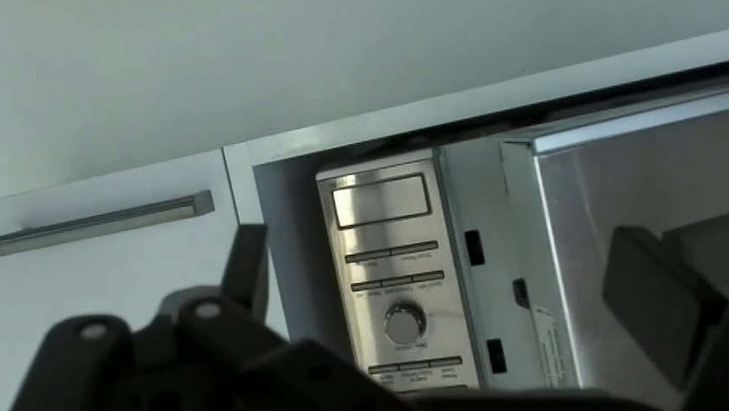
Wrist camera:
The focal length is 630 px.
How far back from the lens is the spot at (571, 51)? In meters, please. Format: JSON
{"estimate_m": 0.765}
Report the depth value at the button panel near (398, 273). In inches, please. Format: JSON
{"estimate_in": 18.1}
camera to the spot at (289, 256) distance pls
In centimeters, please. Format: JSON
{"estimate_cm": 47.9}
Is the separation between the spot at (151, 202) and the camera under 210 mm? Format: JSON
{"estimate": false}
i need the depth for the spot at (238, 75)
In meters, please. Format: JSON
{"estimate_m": 0.827}
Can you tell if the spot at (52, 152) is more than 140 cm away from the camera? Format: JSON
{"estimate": false}
